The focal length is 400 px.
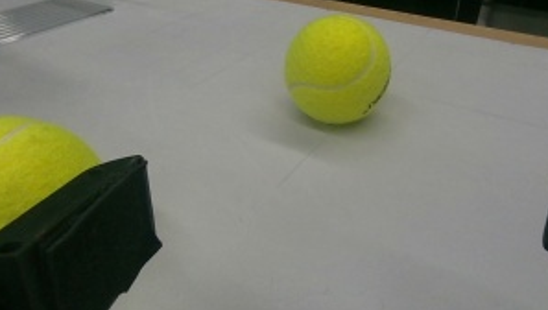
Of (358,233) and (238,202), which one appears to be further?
(238,202)

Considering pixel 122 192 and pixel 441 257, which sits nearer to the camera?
pixel 122 192

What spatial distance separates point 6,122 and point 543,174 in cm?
25.1

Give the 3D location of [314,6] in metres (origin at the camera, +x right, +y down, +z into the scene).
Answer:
(0.050, -0.180, 0.484)

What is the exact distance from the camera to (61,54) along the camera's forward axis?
1.212 feet

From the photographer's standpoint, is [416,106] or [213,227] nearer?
[213,227]

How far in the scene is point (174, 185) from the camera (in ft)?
0.72

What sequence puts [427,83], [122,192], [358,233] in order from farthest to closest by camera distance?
[427,83] → [358,233] → [122,192]

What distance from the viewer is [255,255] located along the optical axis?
0.18m

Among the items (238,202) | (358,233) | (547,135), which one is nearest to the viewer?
(358,233)

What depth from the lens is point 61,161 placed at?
0.488ft

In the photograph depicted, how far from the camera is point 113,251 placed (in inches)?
2.92

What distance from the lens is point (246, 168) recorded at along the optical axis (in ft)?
0.74

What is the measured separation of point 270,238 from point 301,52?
10.7cm

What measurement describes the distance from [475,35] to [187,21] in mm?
306

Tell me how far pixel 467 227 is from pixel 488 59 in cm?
21.3

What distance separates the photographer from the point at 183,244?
0.608ft

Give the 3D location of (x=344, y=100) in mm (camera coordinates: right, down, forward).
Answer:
(40, -31, 225)

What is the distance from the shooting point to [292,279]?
0.544ft

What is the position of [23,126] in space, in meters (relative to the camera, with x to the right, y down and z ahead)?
(-0.086, -0.010, 0.148)

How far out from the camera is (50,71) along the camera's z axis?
1.121 ft

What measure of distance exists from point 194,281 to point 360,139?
5.14 inches

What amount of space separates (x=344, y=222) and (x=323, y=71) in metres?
0.08
